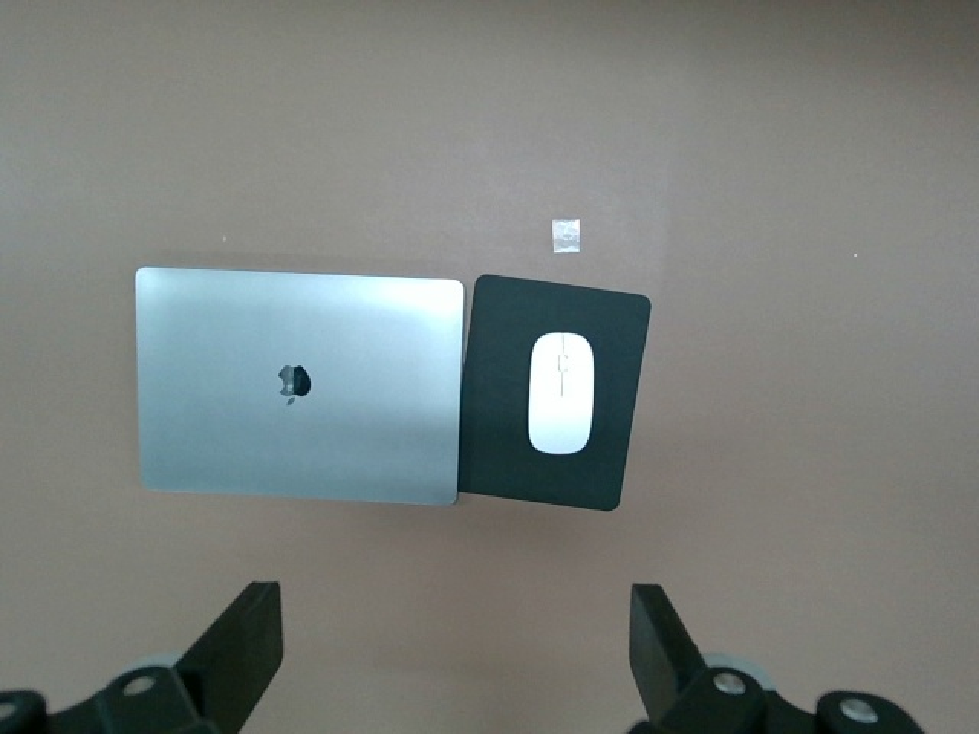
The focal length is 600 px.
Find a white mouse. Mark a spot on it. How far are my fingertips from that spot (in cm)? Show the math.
Where the fingertips would meet: at (457, 597), depth: about 16.4 cm
White mouse: at (562, 360), depth: about 54.7 cm
Forward = object depth - fingertip depth = 54.7 - 16.4 = 38.3 cm
Right of the fingertips: about 7.3 cm
Down from the fingertips: about -7.5 cm
Distance = sqrt(forward^2 + right^2 + down^2) = sqrt(38.3^2 + 7.3^2 + (-7.5)^2) = 39.7 cm
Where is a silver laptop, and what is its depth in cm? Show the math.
Location: (291, 383)
Opposite edges: (138, 379), (459, 392)
Size in pixels = sqrt((459 - 138)^2 + (392 - 379)^2) = 321 px
True size: about 30.1 cm
Depth = focal length * true size / size in pixels = 600 * 30.1 / 321 = 56.3 cm
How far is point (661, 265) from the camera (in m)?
0.542
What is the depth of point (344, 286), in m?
0.534
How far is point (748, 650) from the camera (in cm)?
58.4
